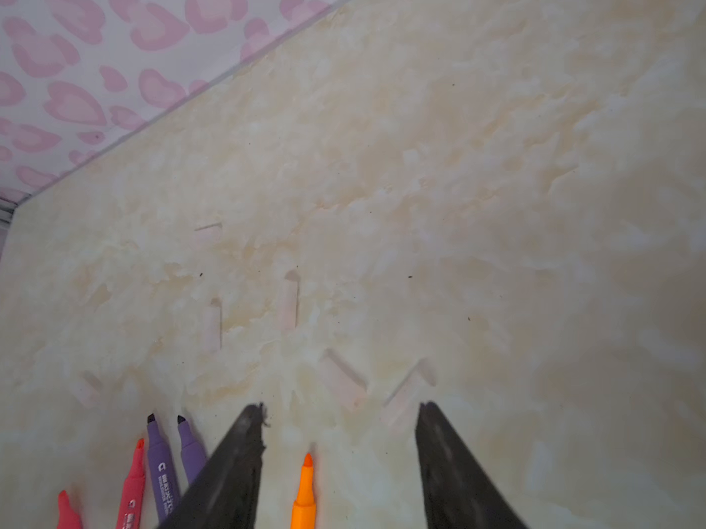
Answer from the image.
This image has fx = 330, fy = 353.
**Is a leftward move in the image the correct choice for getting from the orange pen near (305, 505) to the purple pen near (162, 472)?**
yes

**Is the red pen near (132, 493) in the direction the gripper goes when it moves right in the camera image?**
no

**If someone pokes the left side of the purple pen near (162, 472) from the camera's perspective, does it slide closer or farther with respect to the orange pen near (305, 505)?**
closer

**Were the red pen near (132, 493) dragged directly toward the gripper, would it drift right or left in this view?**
right

